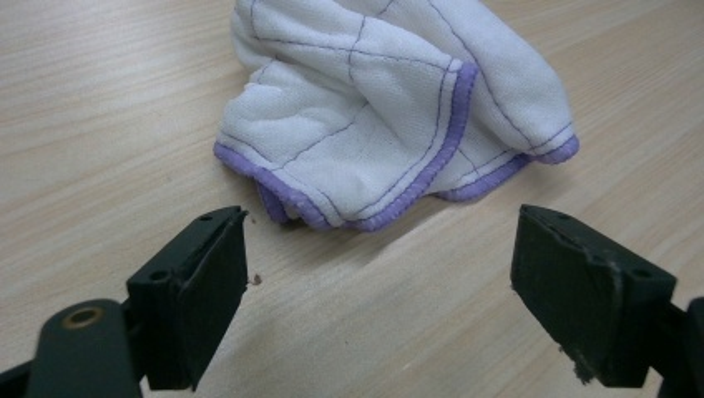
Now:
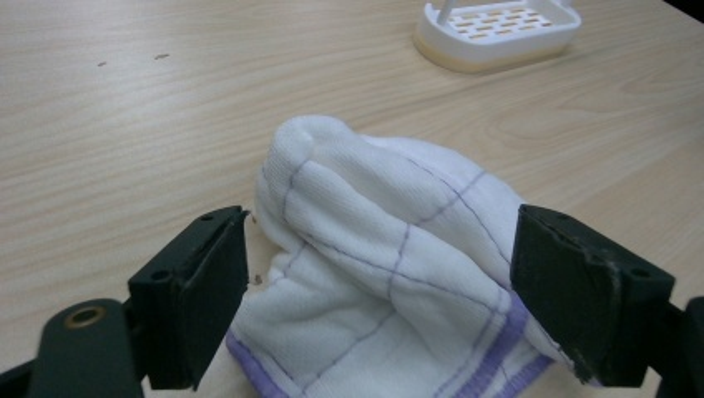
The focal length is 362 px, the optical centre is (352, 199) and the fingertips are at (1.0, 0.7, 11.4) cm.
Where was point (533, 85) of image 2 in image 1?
out of view
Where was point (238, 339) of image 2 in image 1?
[221, 142]
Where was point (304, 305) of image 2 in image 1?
[277, 100]
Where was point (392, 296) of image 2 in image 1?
[354, 76]
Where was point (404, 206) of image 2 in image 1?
[360, 1]
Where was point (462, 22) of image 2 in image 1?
out of view
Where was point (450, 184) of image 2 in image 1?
out of view
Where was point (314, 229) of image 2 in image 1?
[279, 29]
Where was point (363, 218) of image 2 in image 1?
[321, 11]
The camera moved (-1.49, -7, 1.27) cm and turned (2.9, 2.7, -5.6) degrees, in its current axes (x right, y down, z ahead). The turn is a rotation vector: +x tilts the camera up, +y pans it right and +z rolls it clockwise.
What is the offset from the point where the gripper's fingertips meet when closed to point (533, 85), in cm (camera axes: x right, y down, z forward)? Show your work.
Match in image 1: out of view, so can't triangulate
Estimated depth ≈ 28.7 cm
Right of the camera ≈ 14.5 cm
Down from the camera ≈ -9.1 cm
Offset = (right, down, depth) − fingertips = (14.5, -9.1, 28.7) − (1.0, 0.7, 11.4) = (13.5, -9.8, 17.3) cm
Between the fingers? no
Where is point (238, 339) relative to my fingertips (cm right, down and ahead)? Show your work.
Match in image 1: (221, 142)
Lens distortion: small
Without the rotation = (221, 142) rotated by (-2.9, -2.7, 5.6) degrees = (208, 146)
Parallax in y = 146 − 339 = -193 px
Pixels from centre = 146 − 199 = -53 px
Depth = (focal length × move down − pixels from centre × move ahead) ÷ parallax = (362 × (-7) − (-53) × 1.27) ÷ (-193) = (-2534 − (-67.31)) ÷ (-193) = -2466.69 ÷ (-193) = 12.8 cm
Right of the camera = (x − centre x) × depth ÷ focal length = (238 − 352) × 12.8 ÷ 362 = -4.0 cm
Down from the camera = (y − centre y) × depth ÷ focal length = (339 − 199) × 12.8 ÷ 362 = 5.0 cm
Offset = (right, down, depth) − fingertips = (-4.0, 5.0, 12.8) − (1.0, 0.7, 11.4) = (-5.0, 4.3, 1.4) cm
Between the fingers? no
